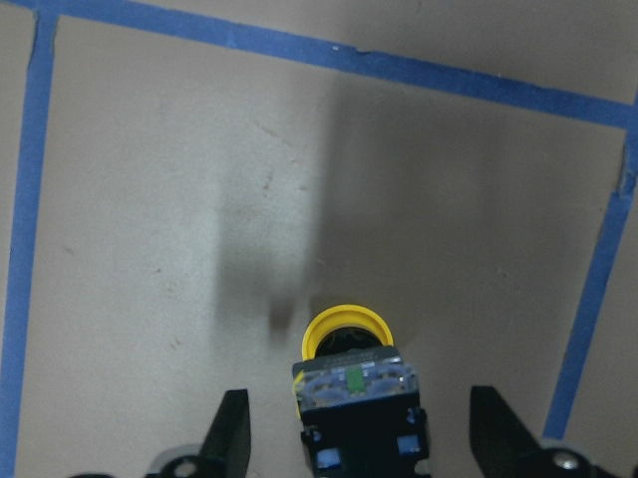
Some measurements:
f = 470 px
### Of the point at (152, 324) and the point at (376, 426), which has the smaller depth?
Should be the point at (376, 426).

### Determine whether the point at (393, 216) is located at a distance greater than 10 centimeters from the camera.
yes

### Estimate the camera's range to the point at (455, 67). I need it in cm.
I'd say 18.6 centimeters.

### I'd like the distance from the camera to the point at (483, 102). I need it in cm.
About 18.8 centimeters.

